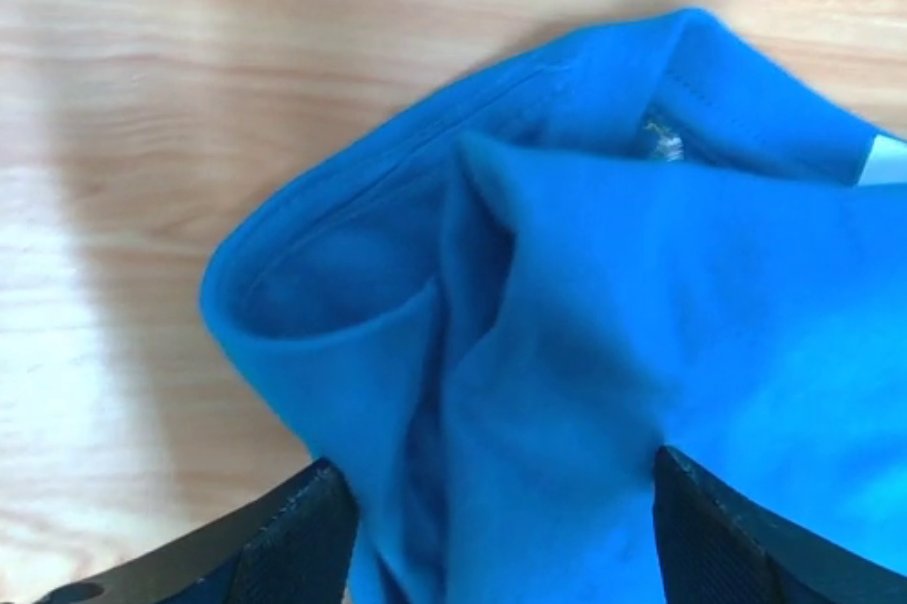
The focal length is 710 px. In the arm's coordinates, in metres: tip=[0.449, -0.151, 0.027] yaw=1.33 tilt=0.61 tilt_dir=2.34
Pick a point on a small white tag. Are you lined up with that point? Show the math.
Small white tag: at (893, 160)
Going straight down, the gripper lands at: (503, 472)
Error right in the image ≈ 0.097 m
Error up in the image ≈ 0.061 m
Image right, in the arm's axes = (cos(yaw), sin(yaw)) = (cos(1.33), sin(1.33)) = (0.238, 0.971)
Image up, in the arm's axes = (-sin(yaw), cos(yaw)) = (-0.971, 0.238)
Move = error right · image right + error up · image up = 0.097 · (0.238, 0.971) + 0.061 · (-0.971, 0.238) = (-0.036, 0.109) m
New position = tip + move = (0.449, -0.151) + (-0.036, 0.109) = (0.413, -0.042) m
Distance to move = √((-0.036)² + 0.109²) = 0.115 m
Lined up (within 0.02 m)? 0.115 ≥ 0.02, so no
